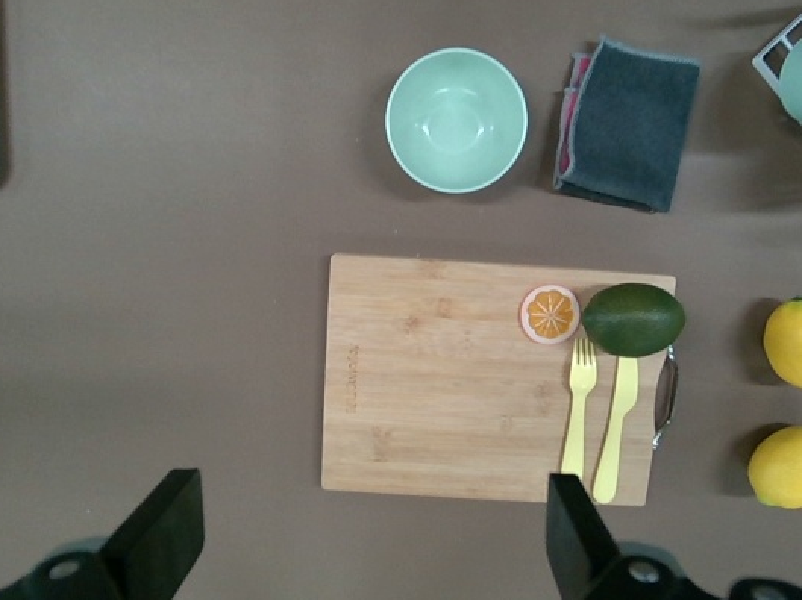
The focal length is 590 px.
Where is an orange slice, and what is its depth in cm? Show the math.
Location: (548, 309)
Endpoints: (550, 285), (550, 343)
Apparent size = 343 - 285 = 58 px
Physical size: about 5.6 cm
Distance = focal length * physical size / apparent size = 590 * 5.6 / 58 = 57.0 cm
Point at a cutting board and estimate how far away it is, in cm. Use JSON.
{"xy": [447, 406], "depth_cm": 58.1}
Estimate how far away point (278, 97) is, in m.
0.549
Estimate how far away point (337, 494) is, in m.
0.604
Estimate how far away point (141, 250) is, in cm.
56.8
